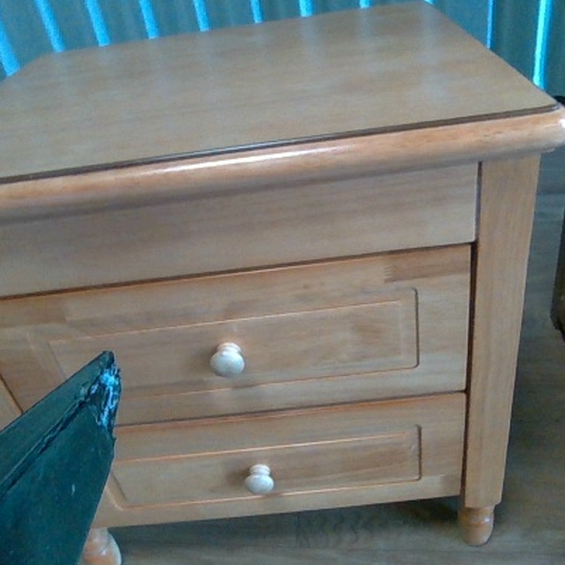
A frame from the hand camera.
please estimate depth for the round knob at [226, 362]
Answer: 414 mm
The drawer at [372, 327] — depth?
Answer: 418 mm
how long the drawer at [372, 327] in real life
Answer: 367 mm
